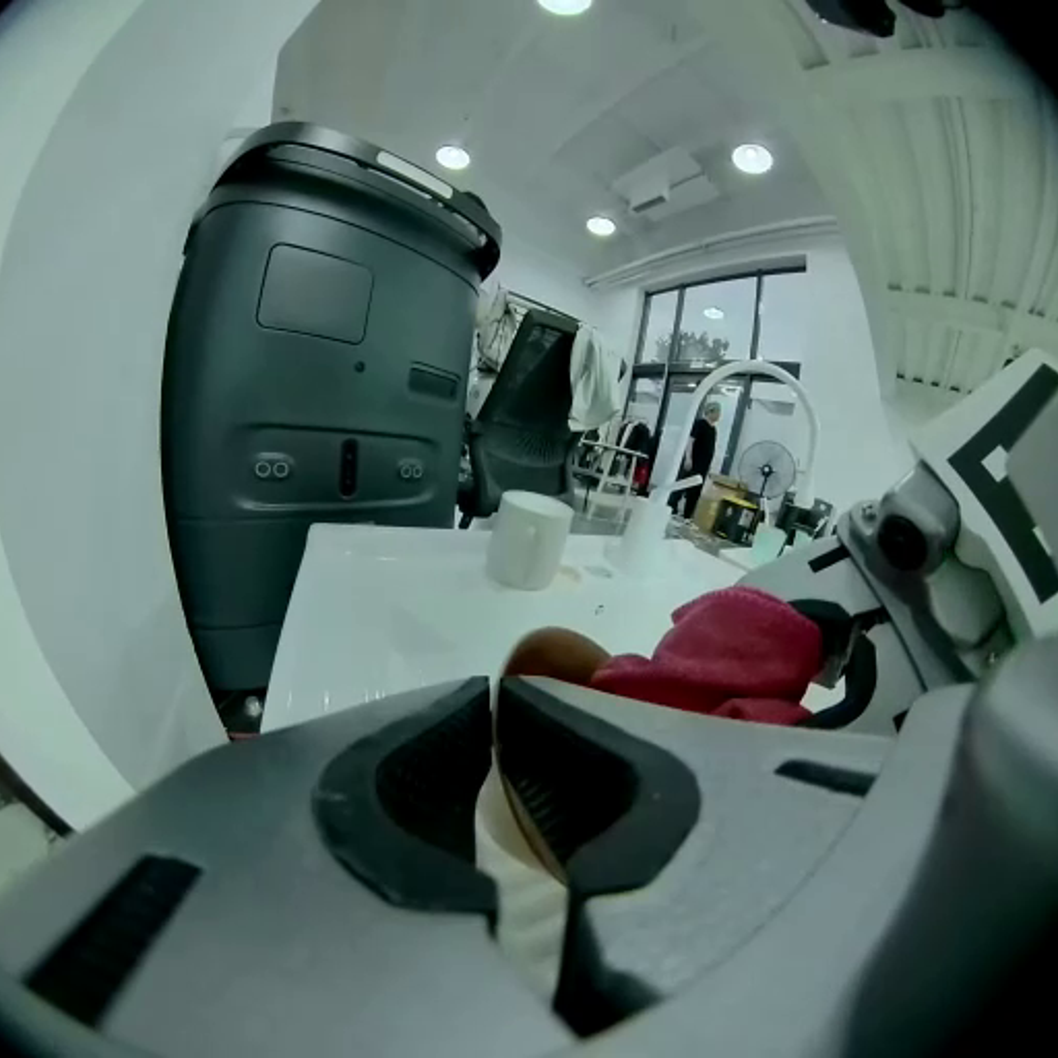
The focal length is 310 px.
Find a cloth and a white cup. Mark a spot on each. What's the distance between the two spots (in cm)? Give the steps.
Cloth: pixel (596, 364), depth: about 80.4 cm
White cup: pixel (532, 527), depth: about 31.3 cm
Offset in the image plane: about 53.5 cm
Depth offset = 80.4 - 31.3 = 49.1 cm
Distance = sqrt(offset in the image plane^2 + depth offset^2) = sqrt(53.5^2 + 49.1^2) = 72.6 cm
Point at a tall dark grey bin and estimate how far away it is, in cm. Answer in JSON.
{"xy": [321, 331], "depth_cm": 37.1}
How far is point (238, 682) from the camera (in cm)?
43.0
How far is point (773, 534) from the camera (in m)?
0.668
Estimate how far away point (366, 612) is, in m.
0.235
